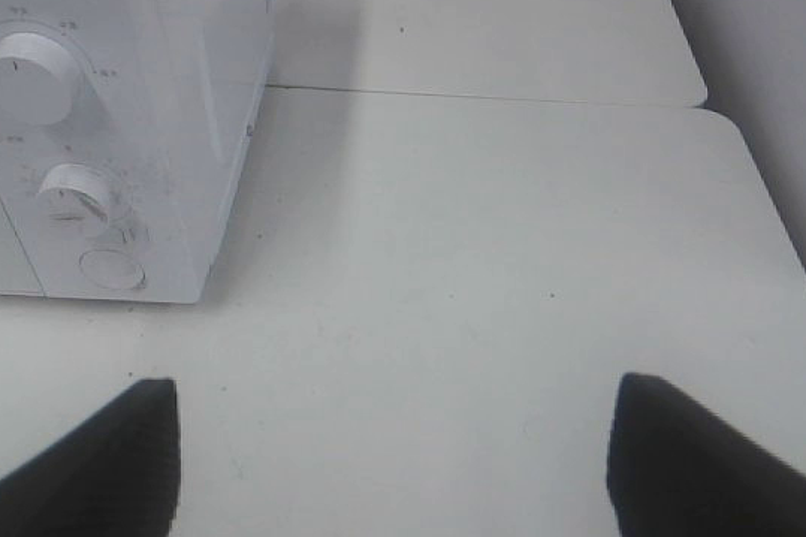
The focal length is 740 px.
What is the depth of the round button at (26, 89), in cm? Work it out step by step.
Actual span ~ 3.9 cm
Edges: (13, 116), (51, 40)
Span in the image = sqrt((51 - 13)**2 + (116 - 40)**2) = 85 px
Depth = focal length * actual span / span in the image = 740 * 3.9 / 85 = 34.0 cm
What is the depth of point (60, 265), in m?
0.433
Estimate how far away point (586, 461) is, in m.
0.416
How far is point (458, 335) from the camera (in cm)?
46.9
